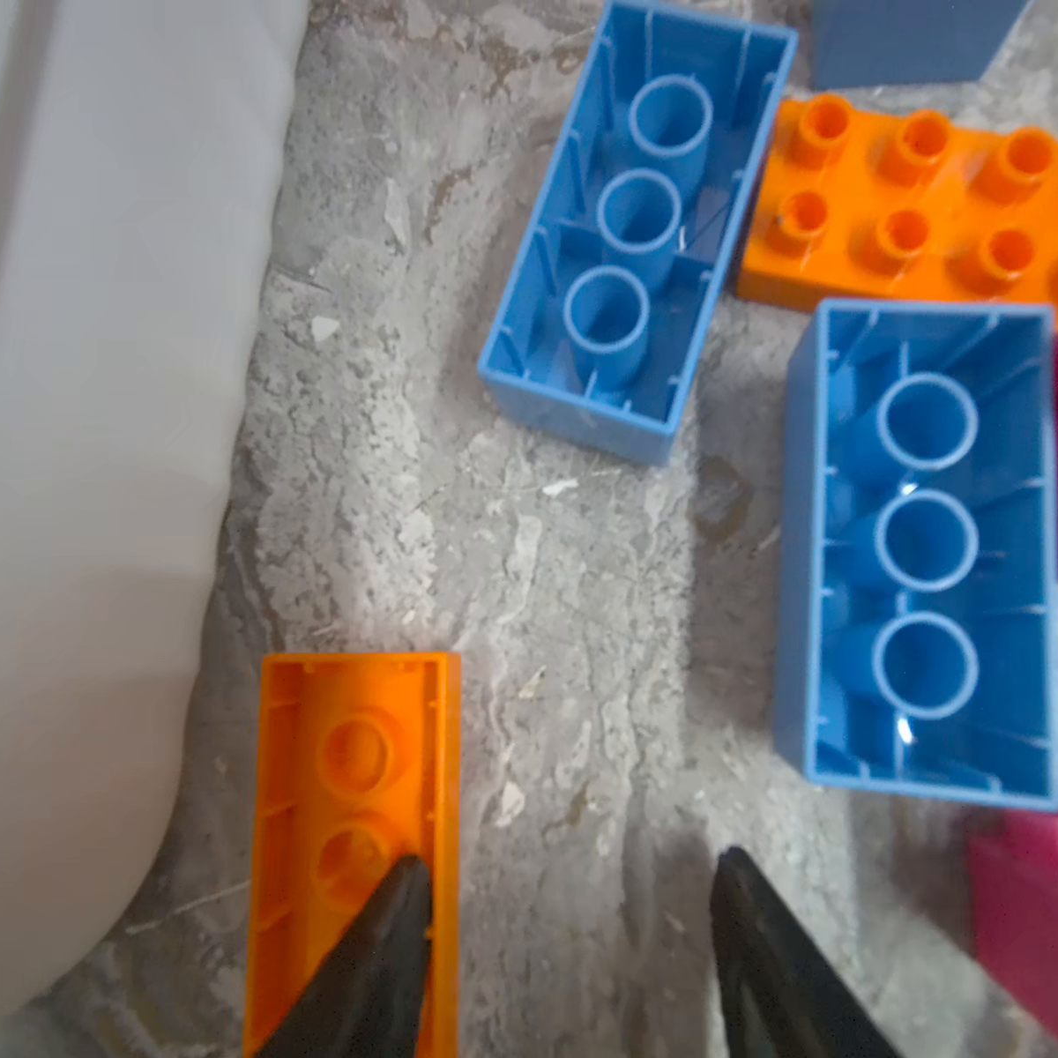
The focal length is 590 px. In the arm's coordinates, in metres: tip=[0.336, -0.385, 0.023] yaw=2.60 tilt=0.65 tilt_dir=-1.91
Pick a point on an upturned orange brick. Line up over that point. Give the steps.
Upturned orange brick: pixel (351, 787)
Where the gripper would land: (572, 869)
Gap right in the image ≈ -0.035 m
Gap up in the image ≈ 0.014 m
Image right, in the arm's axes = (cos(yaw), sin(yaw)) = (cos(2.60), sin(2.60)) = (-0.857, 0.516)
Image up, in the arm's axes = (-sin(yaw), cos(yaw)) = (-0.516, -0.857)
Move = gap right · image right + gap up · image up = -0.035 · (-0.857, 0.516) + 0.014 · (-0.516, -0.857) = (0.023, -0.030) m
Goal = tip + move = (0.336, -0.385) + (0.023, -0.030) = (0.359, -0.415) m
Distance to move = √(0.023² + (-0.030)²) = 0.038 m
Lined up before the move (within 0.02 m)? 0.038 ≥ 0.02, so no
